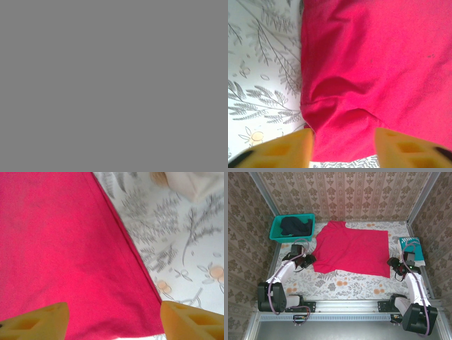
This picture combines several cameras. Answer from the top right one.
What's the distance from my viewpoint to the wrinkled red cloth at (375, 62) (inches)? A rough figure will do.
~8in
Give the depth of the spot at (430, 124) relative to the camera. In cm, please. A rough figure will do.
~30cm
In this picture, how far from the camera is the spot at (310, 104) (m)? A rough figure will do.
~0.13m
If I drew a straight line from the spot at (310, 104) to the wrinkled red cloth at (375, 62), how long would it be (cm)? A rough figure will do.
~11cm
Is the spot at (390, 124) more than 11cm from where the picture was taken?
yes
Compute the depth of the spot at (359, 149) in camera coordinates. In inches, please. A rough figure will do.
~7in
